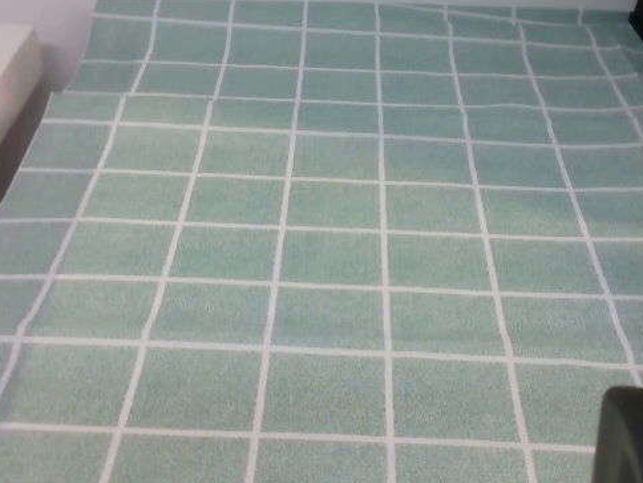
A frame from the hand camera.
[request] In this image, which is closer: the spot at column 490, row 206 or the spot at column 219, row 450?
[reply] The spot at column 219, row 450
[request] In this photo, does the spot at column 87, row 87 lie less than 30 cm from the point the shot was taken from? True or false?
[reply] False
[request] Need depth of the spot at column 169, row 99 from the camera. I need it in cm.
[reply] 48.7 cm
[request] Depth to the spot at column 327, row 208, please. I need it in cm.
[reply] 40.8 cm
